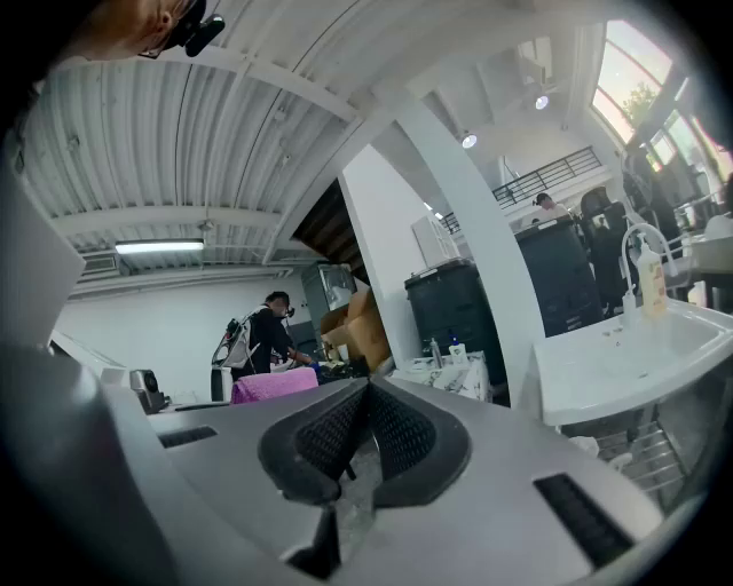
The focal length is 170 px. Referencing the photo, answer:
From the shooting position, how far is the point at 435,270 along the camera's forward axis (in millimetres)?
1123

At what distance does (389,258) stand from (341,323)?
791mm

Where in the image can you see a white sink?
[623,349]

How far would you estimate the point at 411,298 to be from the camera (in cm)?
134.5

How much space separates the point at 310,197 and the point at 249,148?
865 mm

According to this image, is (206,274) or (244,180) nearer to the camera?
(244,180)

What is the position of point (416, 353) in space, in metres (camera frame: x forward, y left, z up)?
(1.466, -0.438, -0.548)

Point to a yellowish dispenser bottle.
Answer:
[651, 280]

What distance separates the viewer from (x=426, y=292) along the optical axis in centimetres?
124.1

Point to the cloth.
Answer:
(275, 386)

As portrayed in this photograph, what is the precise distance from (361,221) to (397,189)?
1587mm

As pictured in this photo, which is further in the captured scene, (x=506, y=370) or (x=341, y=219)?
(x=341, y=219)

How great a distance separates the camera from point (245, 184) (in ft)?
5.123

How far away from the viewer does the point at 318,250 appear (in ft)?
9.642

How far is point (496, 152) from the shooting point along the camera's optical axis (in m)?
3.657

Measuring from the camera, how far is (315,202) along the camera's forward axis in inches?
77.69

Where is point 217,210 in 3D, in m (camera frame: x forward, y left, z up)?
(1.614, 1.846, 1.008)

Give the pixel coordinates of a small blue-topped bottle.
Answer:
[455, 345]

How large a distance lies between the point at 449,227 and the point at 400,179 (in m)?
3.766

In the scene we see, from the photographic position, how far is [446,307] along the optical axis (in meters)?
1.152

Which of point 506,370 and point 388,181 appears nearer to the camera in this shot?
point 506,370
